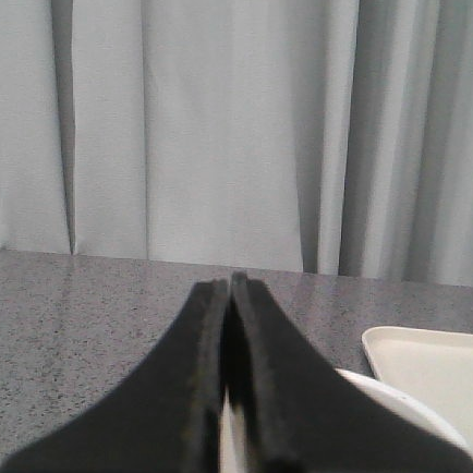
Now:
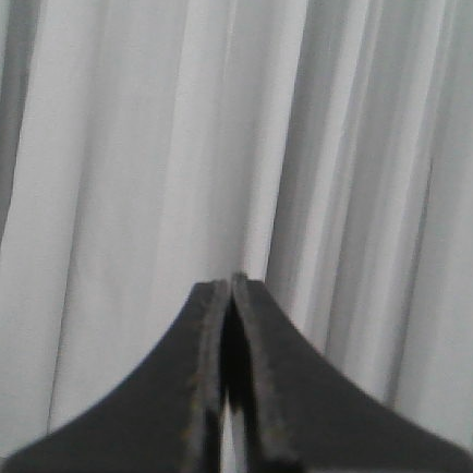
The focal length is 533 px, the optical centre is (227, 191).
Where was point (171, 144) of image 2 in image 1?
out of view
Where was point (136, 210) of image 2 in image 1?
[205, 1]
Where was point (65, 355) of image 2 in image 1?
[153, 162]
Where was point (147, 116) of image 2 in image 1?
out of view
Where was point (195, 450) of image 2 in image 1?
on the gripper
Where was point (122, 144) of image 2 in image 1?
out of view
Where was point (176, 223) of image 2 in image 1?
[249, 7]
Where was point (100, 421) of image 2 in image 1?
on the gripper
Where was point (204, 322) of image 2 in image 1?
on the gripper
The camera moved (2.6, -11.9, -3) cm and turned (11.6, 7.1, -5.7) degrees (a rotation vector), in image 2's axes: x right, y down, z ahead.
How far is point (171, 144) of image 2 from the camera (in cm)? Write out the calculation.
Match in image 1: out of view, so can't triangulate
Depth: about 64.7 cm
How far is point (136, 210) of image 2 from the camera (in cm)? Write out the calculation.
Match in image 1: (205, 1)
Lens distortion: small
Corrected for the turn = (205, 1) rotated by (-11.6, -7.1, 5.7) degrees = (154, 110)
Disparity in y = 110 - 210 = -100 px
Pixels from centre = 110 - 191 = -81 px
Depth = (focal length * move down - pixels from centre * move ahead) / disparity = (533 * (-11.9) - (-81) * (-3)) / (-100) = (-6342.7 - 243) / (-100) = -6585.7 / (-100) = 65.9 cm
